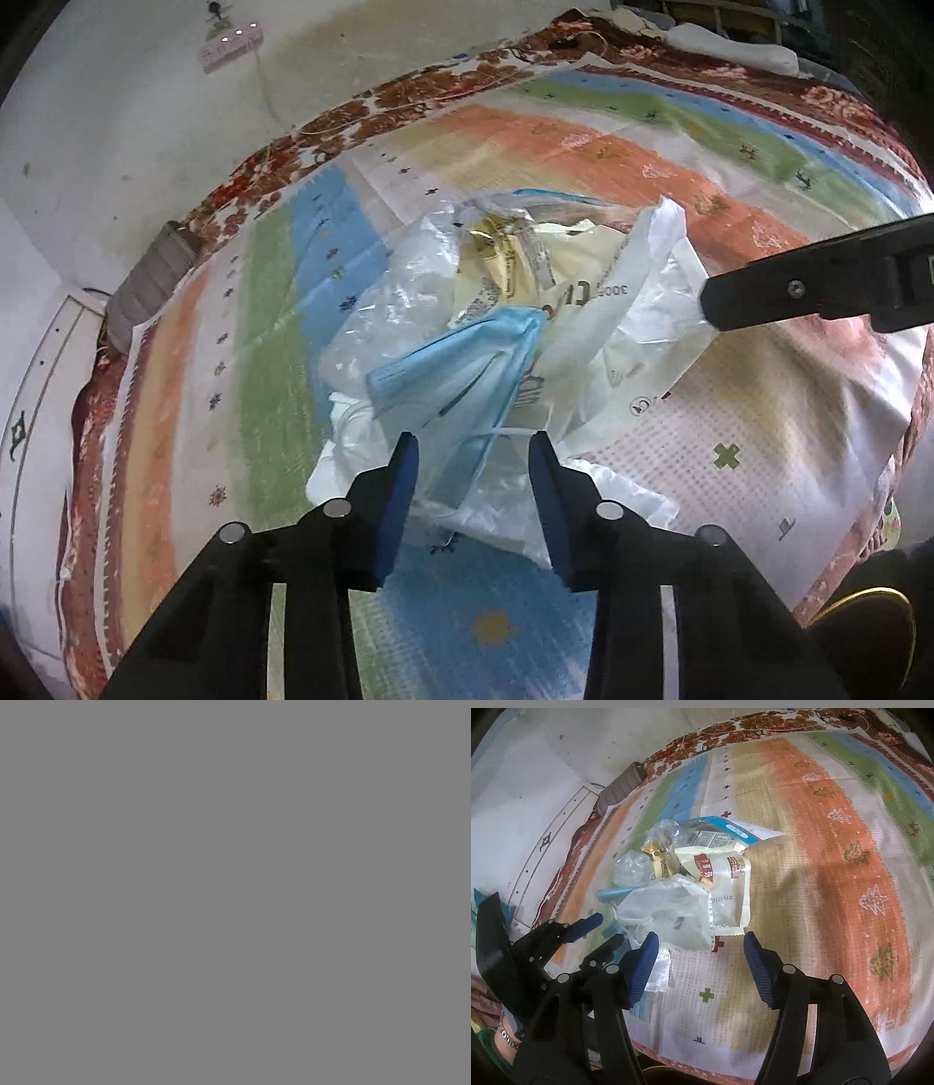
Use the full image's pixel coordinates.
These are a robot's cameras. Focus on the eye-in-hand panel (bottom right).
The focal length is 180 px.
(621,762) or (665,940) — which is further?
(621,762)

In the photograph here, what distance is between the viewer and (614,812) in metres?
0.78

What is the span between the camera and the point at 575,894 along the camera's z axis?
0.51 m

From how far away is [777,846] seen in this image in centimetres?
22.3

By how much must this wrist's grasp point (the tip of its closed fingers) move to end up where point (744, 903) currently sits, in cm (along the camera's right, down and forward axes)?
(3.9, -2.5, 3.4)

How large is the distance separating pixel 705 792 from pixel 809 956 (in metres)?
0.41

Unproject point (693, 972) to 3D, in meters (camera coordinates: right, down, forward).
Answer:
(-0.008, 0.091, 0.187)

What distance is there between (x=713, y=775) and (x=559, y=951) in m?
0.69

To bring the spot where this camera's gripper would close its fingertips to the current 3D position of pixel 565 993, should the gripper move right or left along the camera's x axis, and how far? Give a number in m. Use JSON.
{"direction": "left", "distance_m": 0.061}

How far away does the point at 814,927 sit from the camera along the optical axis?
151 millimetres

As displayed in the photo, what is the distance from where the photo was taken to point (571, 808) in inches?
37.59

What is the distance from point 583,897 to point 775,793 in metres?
0.56

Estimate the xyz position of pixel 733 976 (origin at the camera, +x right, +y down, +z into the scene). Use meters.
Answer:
(0.033, 0.086, 0.164)

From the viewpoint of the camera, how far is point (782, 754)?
34.2 cm

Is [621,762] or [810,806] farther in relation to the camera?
[621,762]

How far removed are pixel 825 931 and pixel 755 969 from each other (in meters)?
0.11

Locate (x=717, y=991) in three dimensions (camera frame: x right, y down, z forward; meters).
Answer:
(0.018, 0.102, 0.163)

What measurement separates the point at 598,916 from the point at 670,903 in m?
0.12

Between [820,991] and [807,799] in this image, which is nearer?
[820,991]

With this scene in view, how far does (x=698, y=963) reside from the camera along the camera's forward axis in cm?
19.1

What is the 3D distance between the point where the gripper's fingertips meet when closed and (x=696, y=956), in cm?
7.8

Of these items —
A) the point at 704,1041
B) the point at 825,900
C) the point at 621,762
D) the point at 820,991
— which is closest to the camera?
the point at 820,991

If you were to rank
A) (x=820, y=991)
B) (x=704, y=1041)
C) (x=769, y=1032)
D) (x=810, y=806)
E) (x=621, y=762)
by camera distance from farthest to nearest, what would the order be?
(x=621, y=762), (x=810, y=806), (x=704, y=1041), (x=769, y=1032), (x=820, y=991)

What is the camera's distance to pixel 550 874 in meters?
0.81

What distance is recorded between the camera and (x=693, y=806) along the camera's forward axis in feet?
1.26

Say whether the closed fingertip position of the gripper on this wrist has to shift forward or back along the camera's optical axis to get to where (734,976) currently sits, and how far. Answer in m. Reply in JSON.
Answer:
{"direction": "forward", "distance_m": 0.034}

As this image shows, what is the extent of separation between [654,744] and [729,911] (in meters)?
1.18
